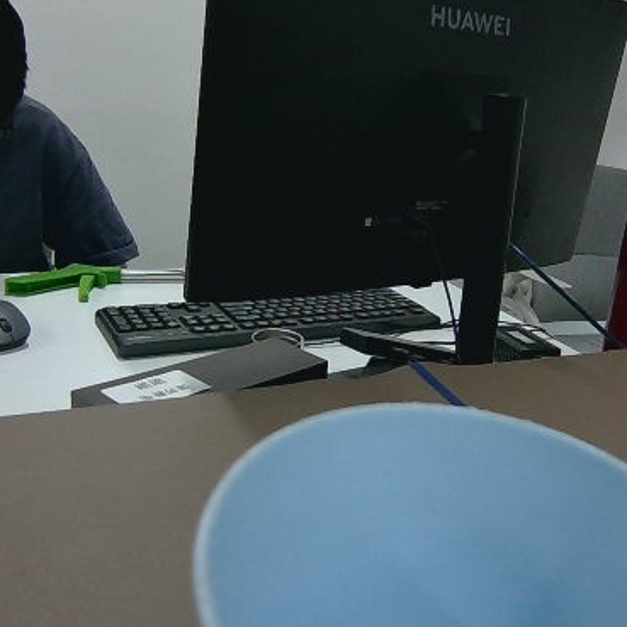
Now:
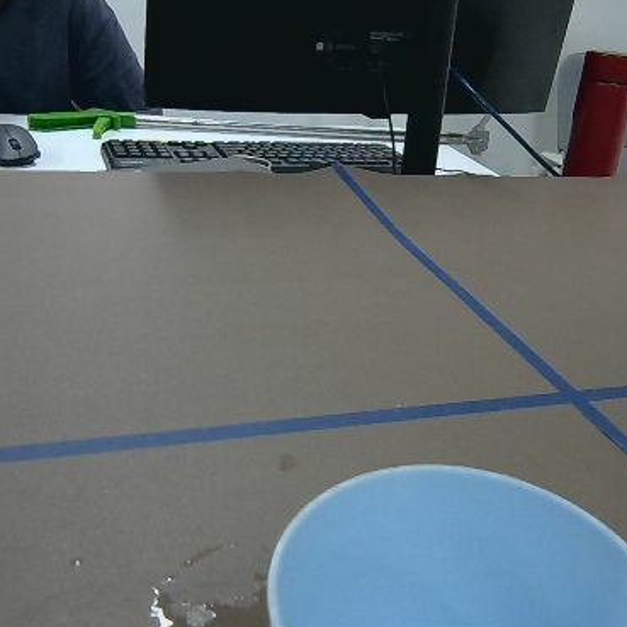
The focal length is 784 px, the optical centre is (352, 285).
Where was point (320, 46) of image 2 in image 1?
[368, 222]
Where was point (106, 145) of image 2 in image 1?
[102, 314]
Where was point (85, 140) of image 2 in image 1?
[72, 304]
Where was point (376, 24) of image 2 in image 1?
[422, 192]
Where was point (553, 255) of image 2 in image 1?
out of view
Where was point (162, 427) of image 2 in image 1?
out of view
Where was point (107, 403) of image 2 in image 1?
out of view
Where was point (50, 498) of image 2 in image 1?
out of view
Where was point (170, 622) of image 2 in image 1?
out of view
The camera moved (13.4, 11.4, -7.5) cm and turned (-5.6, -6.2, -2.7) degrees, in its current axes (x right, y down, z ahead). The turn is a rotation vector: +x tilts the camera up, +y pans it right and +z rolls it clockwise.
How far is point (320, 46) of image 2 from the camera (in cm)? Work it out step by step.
Match in image 1: (368, 222)
Lens distortion: small
With the camera's turn undone = (368, 222) rotated by (5.6, 6.2, 2.7) degrees = (459, 146)
Disparity in x = 459 - 320 = 139 px
Pixels from centre = 459 - 352 = 107 px
Depth = (focal length × move right - pixels from centre × move ahead) / disparity = (784 × 13.4 - 107 × (-7.5)) / 139 = (10505.6 - (-802.5)) / 139 = 11308.1 / 139 = 81.4 cm
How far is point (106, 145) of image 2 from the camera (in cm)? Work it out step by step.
Match in image 1: (102, 314)
Lens distortion: small
With the camera's turn undone = (102, 314) rotated by (5.6, 6.2, 2.7) degrees = (193, 228)
Disparity in x = 193 - 106 = 87 px
Pixels from centre = 193 - 352 = -159 px
Depth = (focal length × move right - pixels from centre × move ahead) / disparity = (784 × 13.4 - (-159) × (-7.5)) / 87 = (10505.6 - 1192.5) / 87 = 9313.1 / 87 = 107.0 cm
